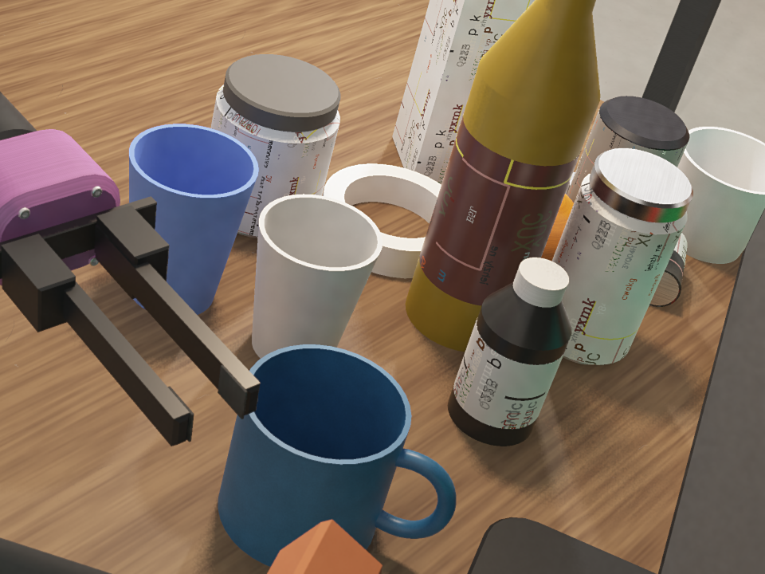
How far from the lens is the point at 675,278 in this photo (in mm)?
974

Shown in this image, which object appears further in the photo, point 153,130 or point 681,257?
point 681,257

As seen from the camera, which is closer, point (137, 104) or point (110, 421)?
point (110, 421)

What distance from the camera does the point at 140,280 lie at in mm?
570

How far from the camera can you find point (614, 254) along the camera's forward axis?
857mm

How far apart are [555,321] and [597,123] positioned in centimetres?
21.7

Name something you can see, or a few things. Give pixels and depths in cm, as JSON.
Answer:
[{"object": "bottle", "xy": [512, 356], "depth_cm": 79.3}, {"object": "mug", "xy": [324, 423], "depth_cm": 77.1}]

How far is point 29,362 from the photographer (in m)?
0.80

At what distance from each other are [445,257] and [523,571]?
21.6 centimetres

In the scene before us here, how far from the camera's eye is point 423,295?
2.932 feet

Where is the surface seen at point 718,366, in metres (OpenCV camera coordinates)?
(0.179, 0.042, 0.727)

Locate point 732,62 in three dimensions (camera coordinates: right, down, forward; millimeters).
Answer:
(905, -580, 3521)

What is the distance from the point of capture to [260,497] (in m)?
0.70

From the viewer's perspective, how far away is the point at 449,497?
0.71m

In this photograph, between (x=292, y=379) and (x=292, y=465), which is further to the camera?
(x=292, y=379)

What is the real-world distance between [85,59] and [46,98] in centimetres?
7.1

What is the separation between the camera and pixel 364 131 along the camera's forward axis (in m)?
1.09

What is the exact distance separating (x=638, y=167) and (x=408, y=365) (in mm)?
194
